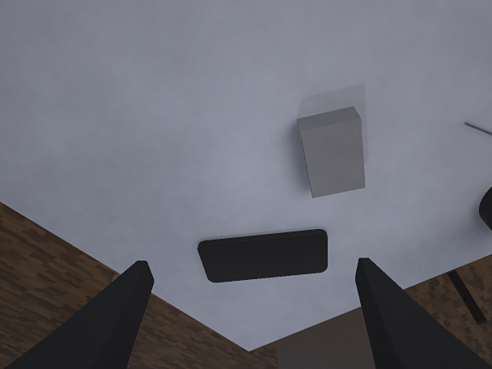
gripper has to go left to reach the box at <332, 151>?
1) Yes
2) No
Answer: 2) No
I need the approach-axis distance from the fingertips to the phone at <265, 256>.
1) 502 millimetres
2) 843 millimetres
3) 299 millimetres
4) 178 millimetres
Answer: 4) 178 millimetres
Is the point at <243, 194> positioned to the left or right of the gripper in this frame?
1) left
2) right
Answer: 1) left
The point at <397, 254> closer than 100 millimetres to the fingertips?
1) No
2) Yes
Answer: 1) No
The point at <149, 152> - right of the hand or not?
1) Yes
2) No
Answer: 2) No
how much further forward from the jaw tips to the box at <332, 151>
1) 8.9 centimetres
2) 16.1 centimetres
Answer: 2) 16.1 centimetres
